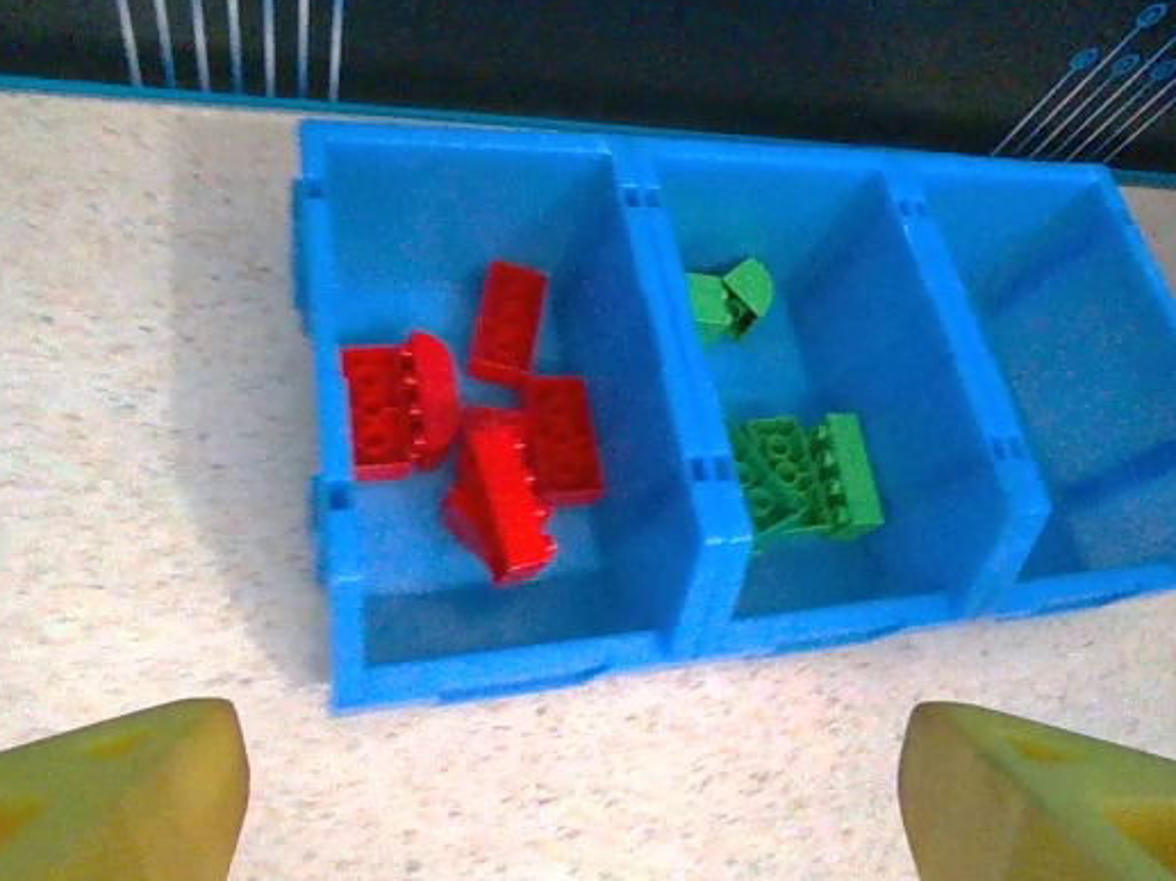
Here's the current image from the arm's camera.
**How far is the red lego at [508, 322] from me, looking through this camera?**
47.1 cm.

**Confirm or deny: the red lego at [508, 322] is wider than 2 cm.**
Yes.

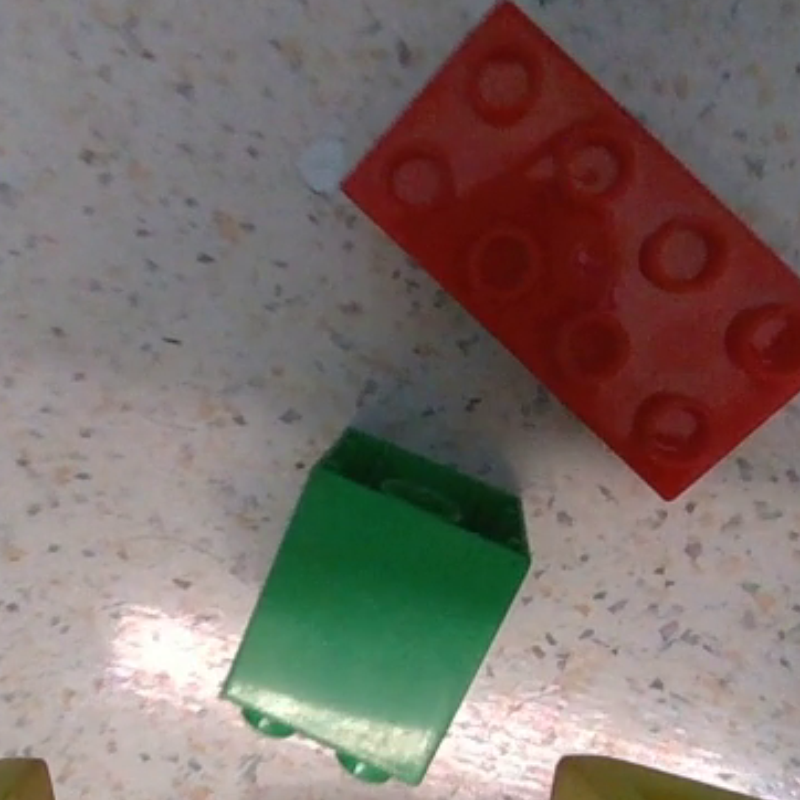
**How far is the green square brick from me, looking through this camera?**
11.7 cm.

**Confirm or deny: the green square brick is wider than 5.1 cm.**
No.

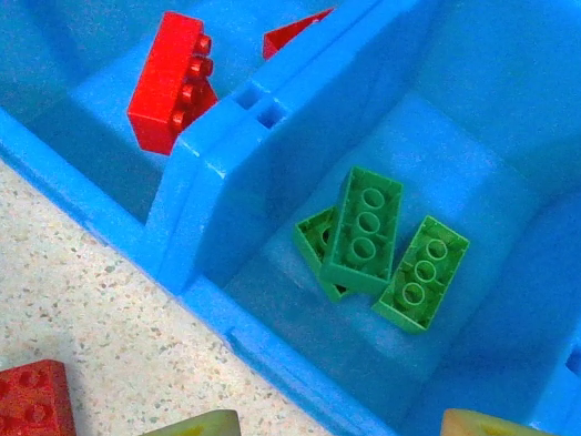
**How far is the green brick at [410, 302] from me, looking through this camera?**
25.1 cm.

**Confirm or deny: the green brick at [410, 302] is wider than 1.6 cm.**
Yes.

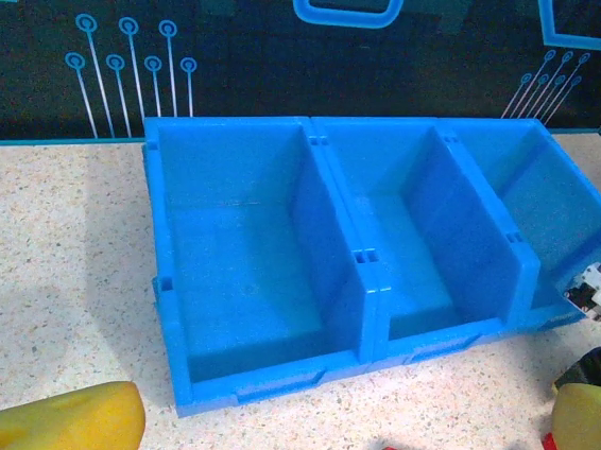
**How far is the blue tray at [331, 248] from me, looking through this camera?**
36.5 cm.

**Confirm or deny: the blue tray at [331, 248] is wider than 45 cm.**
No.

